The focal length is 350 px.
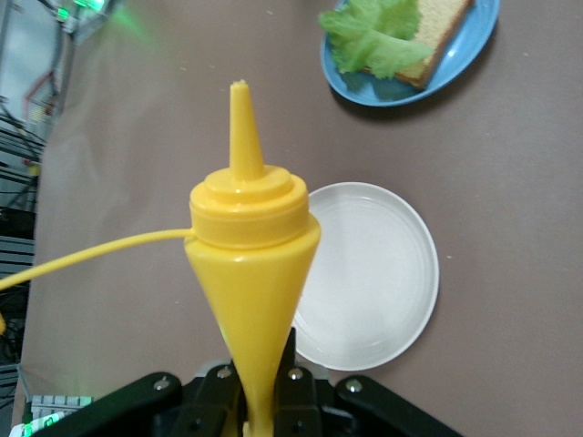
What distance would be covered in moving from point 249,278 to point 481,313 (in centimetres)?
30.2

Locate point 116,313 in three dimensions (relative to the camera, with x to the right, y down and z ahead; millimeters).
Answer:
(-299, 158, 589)

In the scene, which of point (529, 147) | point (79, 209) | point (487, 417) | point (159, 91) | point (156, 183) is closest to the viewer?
point (487, 417)

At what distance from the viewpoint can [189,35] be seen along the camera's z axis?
637 mm

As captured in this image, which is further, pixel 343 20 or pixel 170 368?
pixel 170 368

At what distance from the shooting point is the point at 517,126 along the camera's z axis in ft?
1.117

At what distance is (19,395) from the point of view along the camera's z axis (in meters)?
0.682

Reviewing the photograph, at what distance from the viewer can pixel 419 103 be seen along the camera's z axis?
15.57 inches

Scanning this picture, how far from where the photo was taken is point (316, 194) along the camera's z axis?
41.3 centimetres

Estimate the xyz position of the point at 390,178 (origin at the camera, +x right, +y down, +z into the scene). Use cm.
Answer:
(10.8, -4.6, 39.4)

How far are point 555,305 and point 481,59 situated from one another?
0.837ft

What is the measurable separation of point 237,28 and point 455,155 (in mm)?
417

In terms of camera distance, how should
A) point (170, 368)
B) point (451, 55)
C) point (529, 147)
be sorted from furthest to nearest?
point (170, 368), point (451, 55), point (529, 147)

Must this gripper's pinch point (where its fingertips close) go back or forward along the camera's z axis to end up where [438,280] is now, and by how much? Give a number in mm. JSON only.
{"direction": "forward", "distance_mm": 163}

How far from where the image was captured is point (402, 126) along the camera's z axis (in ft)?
1.314

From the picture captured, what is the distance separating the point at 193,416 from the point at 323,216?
0.337 m

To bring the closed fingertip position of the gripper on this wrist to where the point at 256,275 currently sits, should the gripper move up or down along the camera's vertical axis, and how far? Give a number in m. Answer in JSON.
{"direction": "up", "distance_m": 0.044}

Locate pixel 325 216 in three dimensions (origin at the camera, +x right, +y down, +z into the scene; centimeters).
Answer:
(3.8, -0.4, 41.6)

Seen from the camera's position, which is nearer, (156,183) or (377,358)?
(377,358)

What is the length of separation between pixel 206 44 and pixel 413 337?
0.566 metres

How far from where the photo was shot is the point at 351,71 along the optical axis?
1.369ft

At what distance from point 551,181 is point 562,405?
189mm

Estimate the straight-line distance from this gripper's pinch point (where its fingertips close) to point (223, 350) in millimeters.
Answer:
332

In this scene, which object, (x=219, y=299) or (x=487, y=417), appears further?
(x=487, y=417)

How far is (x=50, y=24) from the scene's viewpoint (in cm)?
95.3

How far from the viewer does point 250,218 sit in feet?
0.314

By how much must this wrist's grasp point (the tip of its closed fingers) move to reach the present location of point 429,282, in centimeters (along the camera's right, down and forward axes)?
(14.1, 0.1, 17.4)
